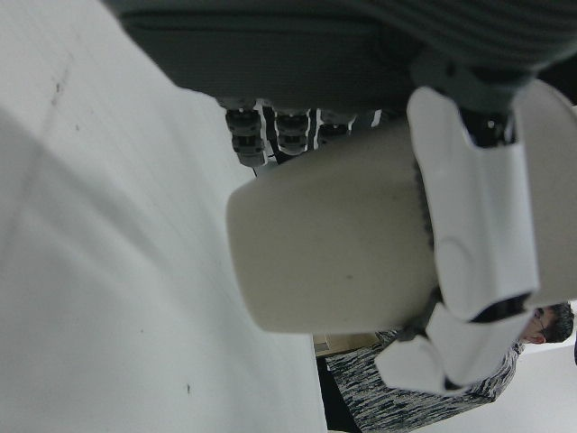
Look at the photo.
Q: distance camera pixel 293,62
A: 8 cm
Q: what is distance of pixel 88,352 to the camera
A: 23 cm
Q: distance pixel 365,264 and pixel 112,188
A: 24 cm
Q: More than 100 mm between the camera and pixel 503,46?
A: no
